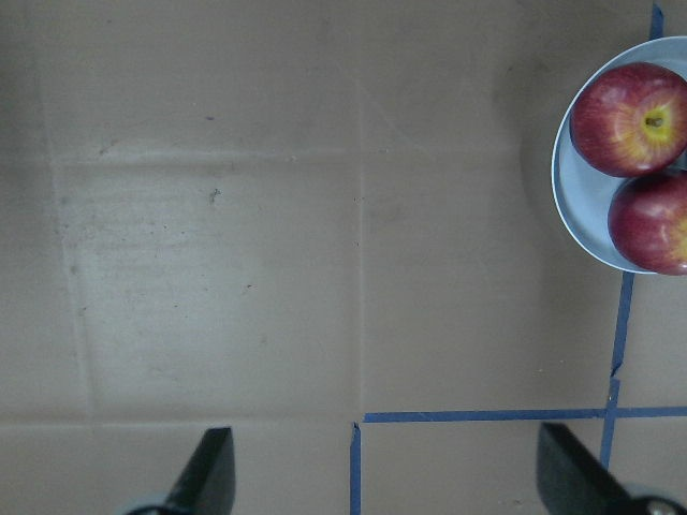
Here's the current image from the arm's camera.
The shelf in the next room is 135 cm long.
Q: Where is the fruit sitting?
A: In a pale, round dish
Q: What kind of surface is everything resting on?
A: A brown, cardboard-like surface
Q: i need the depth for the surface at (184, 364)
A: 0.443 m
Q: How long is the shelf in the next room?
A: 135 cm
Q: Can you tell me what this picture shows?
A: Two dark gripper fingers reach over a brown surface marked with blue tape, with two red apples in a pale round dish at the upper right.
